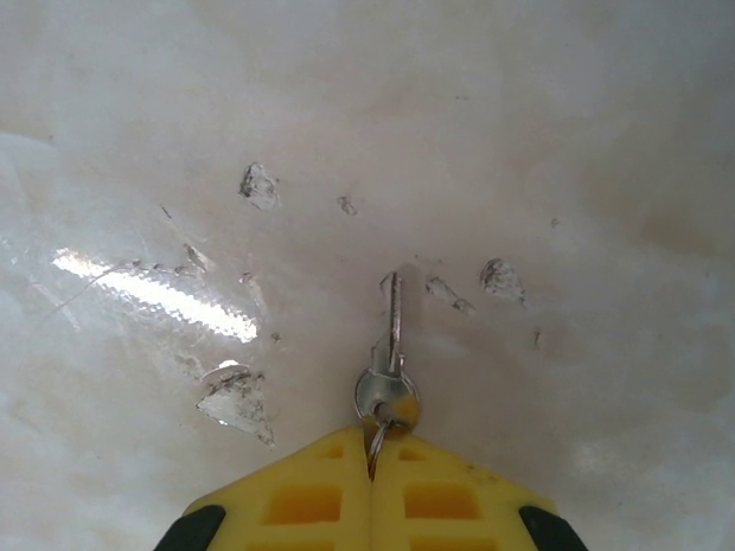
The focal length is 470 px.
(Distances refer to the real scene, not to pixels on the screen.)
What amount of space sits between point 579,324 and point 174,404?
80 millimetres

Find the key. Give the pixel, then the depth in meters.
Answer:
(392, 333), 0.088 meters

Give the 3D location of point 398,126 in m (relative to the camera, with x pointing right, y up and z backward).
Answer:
(0.005, 0.026, -0.081)

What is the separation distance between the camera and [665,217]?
8.2cm

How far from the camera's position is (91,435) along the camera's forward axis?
9.5 centimetres

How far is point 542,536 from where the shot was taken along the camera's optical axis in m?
0.057

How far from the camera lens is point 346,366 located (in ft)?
0.296

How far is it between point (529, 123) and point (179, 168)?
6.2cm

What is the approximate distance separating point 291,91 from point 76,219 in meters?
0.046

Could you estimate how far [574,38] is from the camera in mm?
77

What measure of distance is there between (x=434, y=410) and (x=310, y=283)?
0.115 ft

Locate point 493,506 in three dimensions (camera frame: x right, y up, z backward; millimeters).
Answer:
(17, -32, -63)

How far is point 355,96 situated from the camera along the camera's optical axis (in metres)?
0.080

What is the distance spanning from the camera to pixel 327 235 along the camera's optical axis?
85mm

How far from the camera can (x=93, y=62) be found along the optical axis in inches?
3.14
